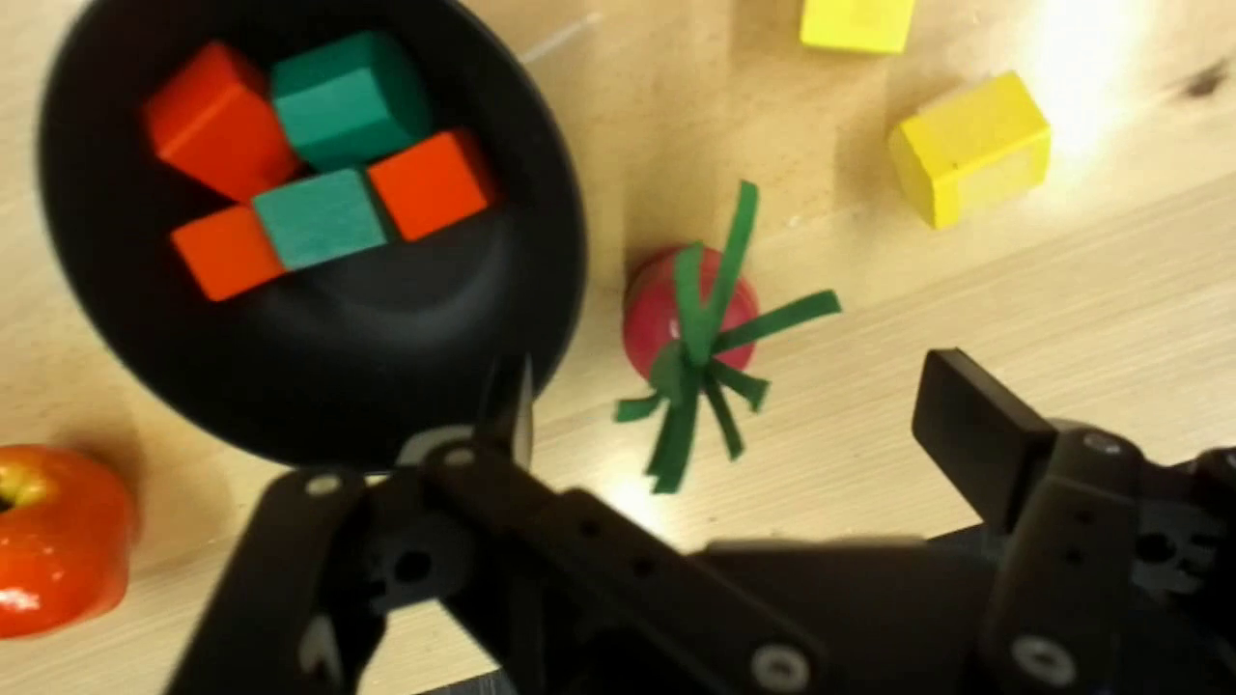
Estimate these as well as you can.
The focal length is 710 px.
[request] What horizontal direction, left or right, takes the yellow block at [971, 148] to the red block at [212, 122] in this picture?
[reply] left
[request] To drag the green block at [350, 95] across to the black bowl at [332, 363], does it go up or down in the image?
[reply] down
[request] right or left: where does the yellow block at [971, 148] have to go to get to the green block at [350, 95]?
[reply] left
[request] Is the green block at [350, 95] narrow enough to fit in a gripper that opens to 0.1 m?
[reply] yes
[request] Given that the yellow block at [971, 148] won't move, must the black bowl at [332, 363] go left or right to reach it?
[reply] right
